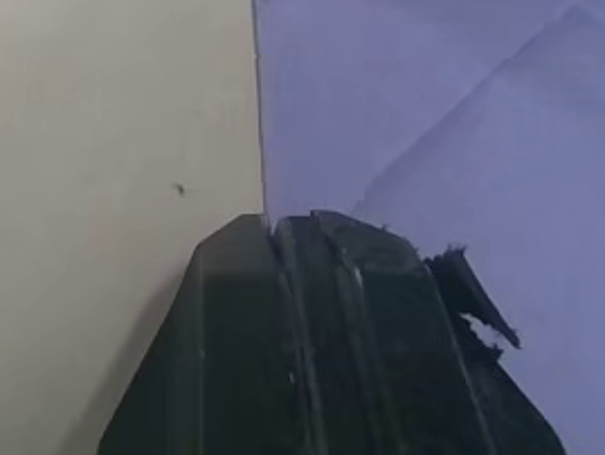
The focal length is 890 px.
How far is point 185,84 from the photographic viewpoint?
0.107m

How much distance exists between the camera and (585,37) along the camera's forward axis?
123 mm

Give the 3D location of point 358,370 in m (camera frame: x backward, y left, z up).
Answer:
(-0.065, -0.004, -0.010)

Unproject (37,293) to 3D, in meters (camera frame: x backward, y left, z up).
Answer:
(-0.091, 0.028, -0.007)

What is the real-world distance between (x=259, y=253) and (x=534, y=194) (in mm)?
44

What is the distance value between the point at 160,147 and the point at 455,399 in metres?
0.051

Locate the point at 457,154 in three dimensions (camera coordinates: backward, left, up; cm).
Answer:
(-10.8, -1.8, 0.9)

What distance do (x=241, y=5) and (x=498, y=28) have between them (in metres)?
0.034

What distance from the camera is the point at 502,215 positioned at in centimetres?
10.4

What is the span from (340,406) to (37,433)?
0.037 metres

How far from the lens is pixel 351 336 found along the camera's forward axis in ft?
0.221

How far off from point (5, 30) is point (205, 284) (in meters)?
0.054

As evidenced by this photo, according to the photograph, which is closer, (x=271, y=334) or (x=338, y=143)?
(x=271, y=334)

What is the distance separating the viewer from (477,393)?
2.62 inches

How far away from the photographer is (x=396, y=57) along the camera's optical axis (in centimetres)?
11.2

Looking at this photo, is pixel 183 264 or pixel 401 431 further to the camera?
pixel 183 264

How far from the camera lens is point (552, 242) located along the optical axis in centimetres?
10.5

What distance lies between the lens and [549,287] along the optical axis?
0.101 m

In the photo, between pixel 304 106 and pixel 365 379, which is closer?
pixel 365 379

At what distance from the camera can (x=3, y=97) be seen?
10.1 centimetres
